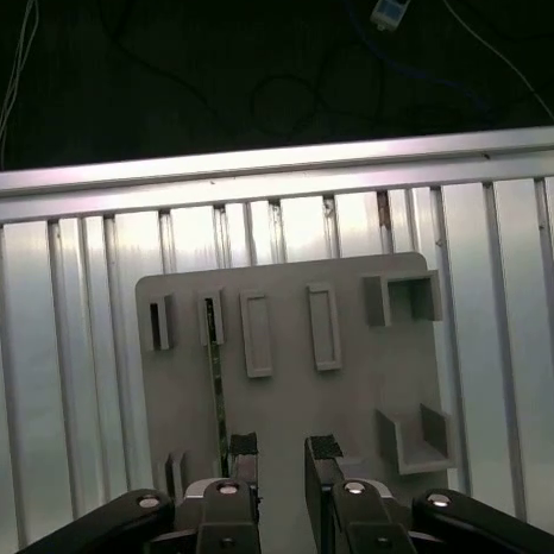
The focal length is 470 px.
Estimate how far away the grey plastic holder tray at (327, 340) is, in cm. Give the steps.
Real size ≈ 20.4 cm
Opposite edges: (149, 421), (437, 394)
Apparent size = √((437 - 149)² + (421 - 394)²) = 289 px
Distance from the camera = focal length × real size / apparent size = 470 × 20.4 / 289 = 33.2 cm
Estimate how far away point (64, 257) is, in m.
0.337
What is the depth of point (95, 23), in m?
1.171
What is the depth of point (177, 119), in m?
1.166
